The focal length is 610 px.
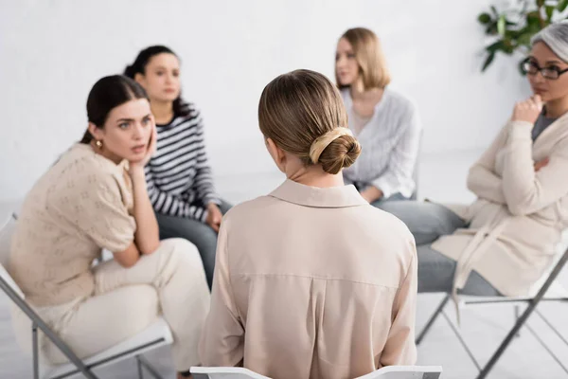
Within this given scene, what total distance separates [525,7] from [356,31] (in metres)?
3.34

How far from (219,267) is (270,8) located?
3993mm

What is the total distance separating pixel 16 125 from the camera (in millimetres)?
4664

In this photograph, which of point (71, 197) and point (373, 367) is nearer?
point (373, 367)

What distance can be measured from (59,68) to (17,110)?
1.48ft

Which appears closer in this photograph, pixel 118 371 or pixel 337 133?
pixel 337 133

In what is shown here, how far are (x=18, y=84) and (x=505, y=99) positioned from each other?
14.1 feet

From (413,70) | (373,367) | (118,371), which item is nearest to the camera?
(373,367)

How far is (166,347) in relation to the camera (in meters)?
2.75

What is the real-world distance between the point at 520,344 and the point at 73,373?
188 cm

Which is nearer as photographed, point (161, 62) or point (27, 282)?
point (27, 282)

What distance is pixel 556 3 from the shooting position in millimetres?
5473

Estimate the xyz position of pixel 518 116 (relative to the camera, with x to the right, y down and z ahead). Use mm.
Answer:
(834, -261, 2164)

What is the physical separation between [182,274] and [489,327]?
1.54m

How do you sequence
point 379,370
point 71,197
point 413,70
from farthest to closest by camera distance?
point 413,70 → point 71,197 → point 379,370

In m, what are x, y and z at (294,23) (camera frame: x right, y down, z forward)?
(0.09, -1.38, 5.05)

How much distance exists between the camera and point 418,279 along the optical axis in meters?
2.14

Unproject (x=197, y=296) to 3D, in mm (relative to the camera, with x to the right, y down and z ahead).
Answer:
(-303, 373, 2127)

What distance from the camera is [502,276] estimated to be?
81.7 inches

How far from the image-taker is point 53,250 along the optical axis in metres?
1.97

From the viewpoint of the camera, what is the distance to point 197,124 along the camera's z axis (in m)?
2.85

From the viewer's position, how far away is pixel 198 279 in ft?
7.06

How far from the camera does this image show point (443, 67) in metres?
5.54
